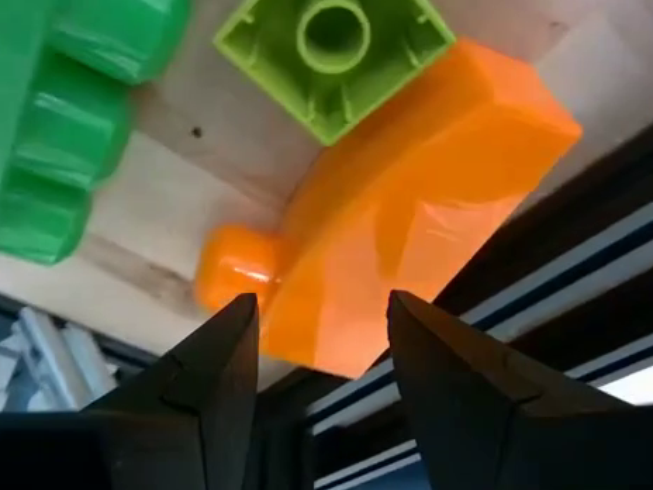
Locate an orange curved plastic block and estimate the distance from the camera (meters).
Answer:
(406,230), 0.108 meters

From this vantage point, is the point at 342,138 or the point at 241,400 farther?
the point at 342,138

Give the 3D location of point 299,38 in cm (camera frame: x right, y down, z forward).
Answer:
(-0.5, -3.7, 8.2)

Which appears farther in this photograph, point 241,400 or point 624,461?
point 241,400

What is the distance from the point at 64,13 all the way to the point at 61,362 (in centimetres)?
13.5

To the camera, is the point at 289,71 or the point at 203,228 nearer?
the point at 289,71

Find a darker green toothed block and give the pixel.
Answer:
[9, 116]

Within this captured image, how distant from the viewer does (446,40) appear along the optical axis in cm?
8.1

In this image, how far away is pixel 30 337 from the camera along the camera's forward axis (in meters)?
0.166

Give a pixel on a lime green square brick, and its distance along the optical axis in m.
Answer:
(332,45), 0.089 m

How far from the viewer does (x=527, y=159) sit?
94 mm

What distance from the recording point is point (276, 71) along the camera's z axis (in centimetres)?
9.2

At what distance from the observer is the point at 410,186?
0.099 metres

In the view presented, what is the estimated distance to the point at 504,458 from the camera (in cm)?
6.3

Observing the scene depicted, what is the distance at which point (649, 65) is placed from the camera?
4.40 inches

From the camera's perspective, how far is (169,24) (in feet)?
0.265

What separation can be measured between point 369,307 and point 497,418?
0.066 meters

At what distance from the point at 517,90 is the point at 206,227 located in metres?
0.093

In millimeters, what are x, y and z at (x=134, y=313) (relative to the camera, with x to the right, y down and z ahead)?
(-74, 26, 171)

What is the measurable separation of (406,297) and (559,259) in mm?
53
